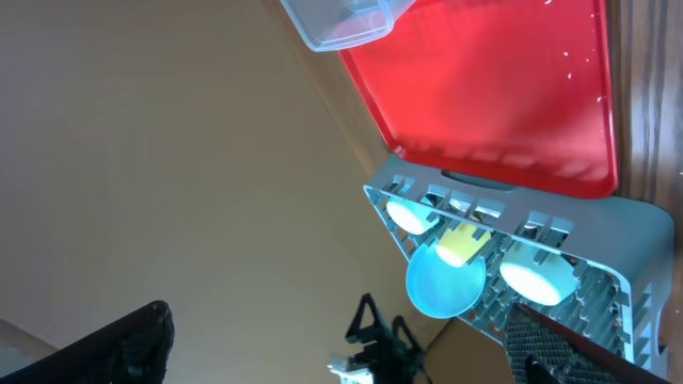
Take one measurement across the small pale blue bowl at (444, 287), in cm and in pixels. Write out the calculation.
True span ≈ 16.8 cm
Edge pixels: (406, 276), (482, 292)
Span in the image = √((482 - 406)² + (292 - 276)²) = 78 px
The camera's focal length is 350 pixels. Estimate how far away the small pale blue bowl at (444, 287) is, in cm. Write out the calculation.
Distance = focal length · true span / span in the image = 350 · 16.8 / 78 = 75.4 cm
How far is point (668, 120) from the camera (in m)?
0.334
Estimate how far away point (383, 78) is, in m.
0.600
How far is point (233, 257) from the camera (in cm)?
78.3
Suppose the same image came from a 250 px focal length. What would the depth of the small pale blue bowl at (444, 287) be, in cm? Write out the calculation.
Distance = focal length · true span / span in the image = 250 · 16.8 / 78 = 53.8 cm
